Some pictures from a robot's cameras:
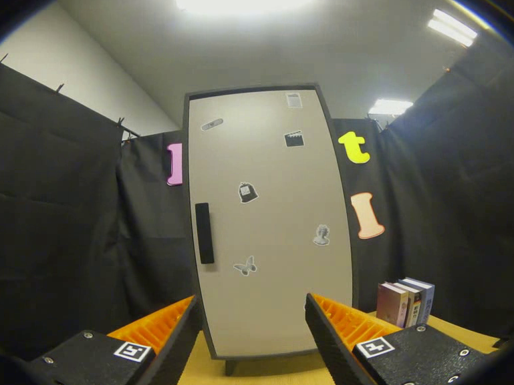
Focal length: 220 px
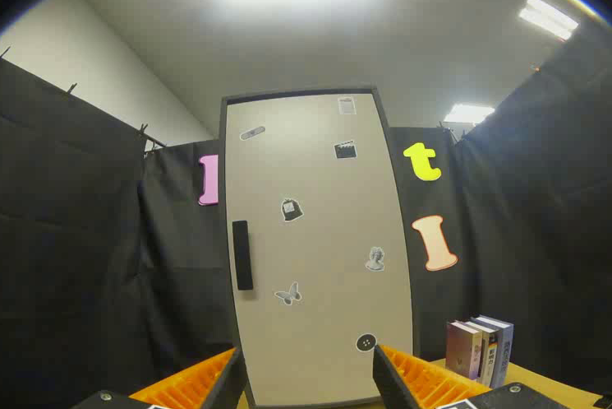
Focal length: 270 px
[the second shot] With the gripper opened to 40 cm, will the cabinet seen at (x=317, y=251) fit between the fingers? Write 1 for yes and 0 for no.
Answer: 1
